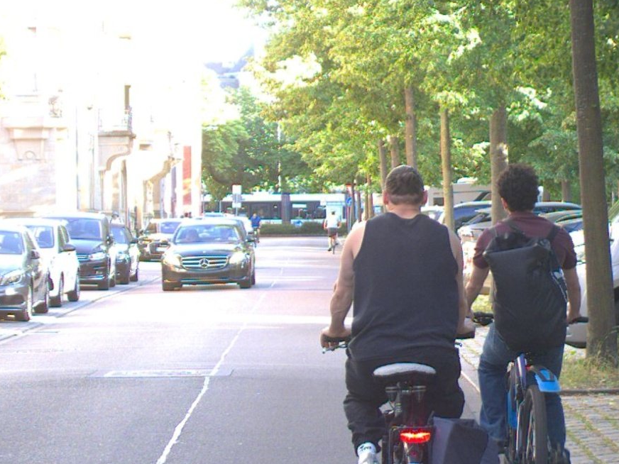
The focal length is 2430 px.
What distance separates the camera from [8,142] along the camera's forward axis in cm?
6577

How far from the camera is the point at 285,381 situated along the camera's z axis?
21462 millimetres

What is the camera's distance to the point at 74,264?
41740 mm

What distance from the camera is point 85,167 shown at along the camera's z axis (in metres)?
78.1

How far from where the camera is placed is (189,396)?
19.9 m

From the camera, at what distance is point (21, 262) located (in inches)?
1439

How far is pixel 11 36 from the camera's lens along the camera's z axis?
65650 mm

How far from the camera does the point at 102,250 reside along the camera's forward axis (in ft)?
168
